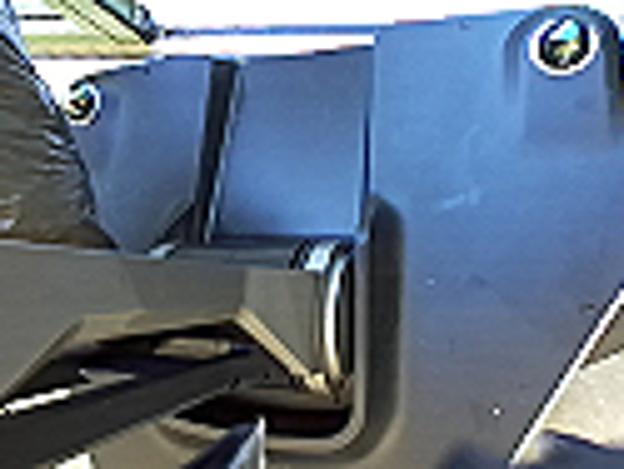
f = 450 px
Given 90 cm, is the point at (461, 212) nearer the camera than that?
=> yes
Guess how far the point at (297, 222) is from the lens. (in centimeters)
=> 48.8 cm
the depth at the point at (282, 291)? (in centimeters)
=> 30.3 cm
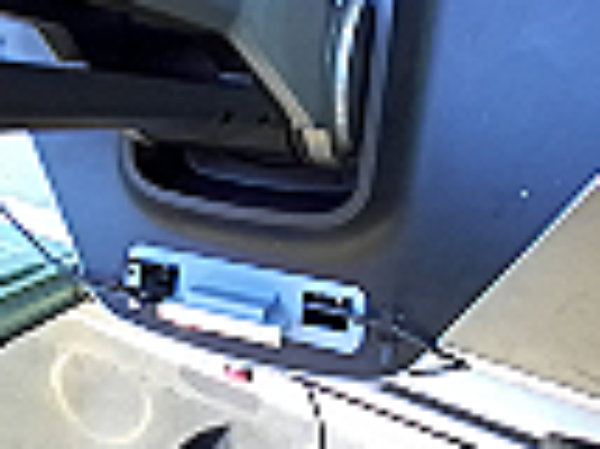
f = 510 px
Given 40 cm, is the point at (193, 294) nearer the camera than that?
=> no
Guess how far the point at (260, 249) is from the lens. (in centimeters)
=> 45.1 cm
the depth at the point at (344, 255)? (in centimeters)
=> 41.1 cm
